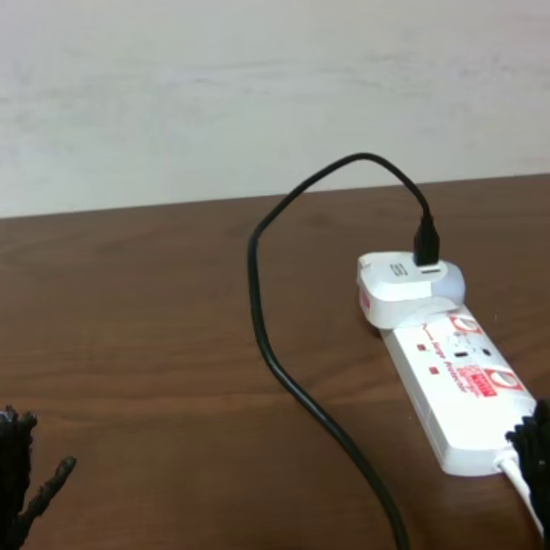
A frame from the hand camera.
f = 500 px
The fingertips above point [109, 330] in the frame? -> no
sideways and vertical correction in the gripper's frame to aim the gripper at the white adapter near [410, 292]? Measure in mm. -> right: 98 mm / down: 82 mm
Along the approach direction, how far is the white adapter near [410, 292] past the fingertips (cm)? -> 23.3 cm
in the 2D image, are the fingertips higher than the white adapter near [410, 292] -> no
